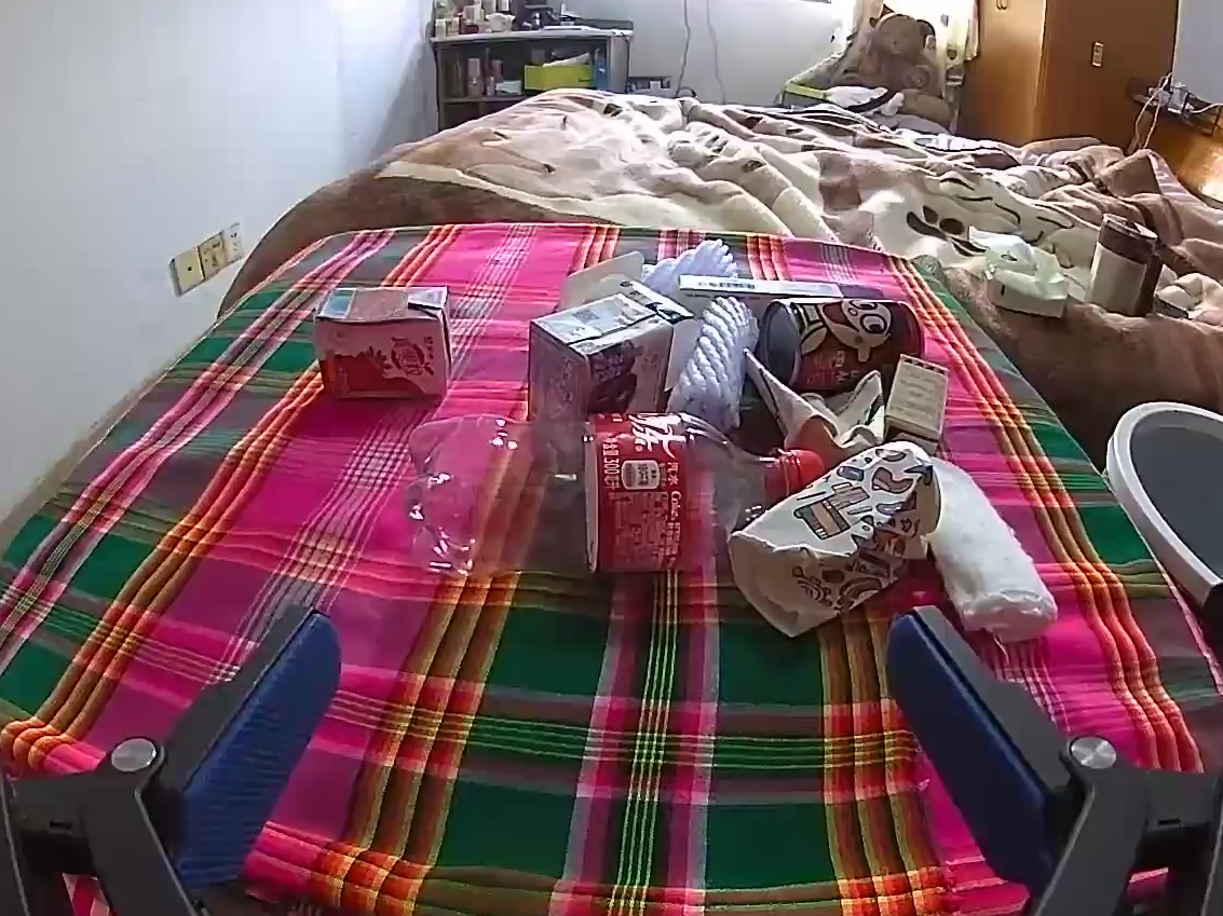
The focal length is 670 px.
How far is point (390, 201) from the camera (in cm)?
73.2
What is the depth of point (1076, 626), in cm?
21.6
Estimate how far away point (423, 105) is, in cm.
219.5
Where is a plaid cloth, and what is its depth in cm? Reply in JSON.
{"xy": [555, 790], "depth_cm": 17.4}
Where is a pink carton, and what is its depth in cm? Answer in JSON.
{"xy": [381, 342], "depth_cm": 32.9}
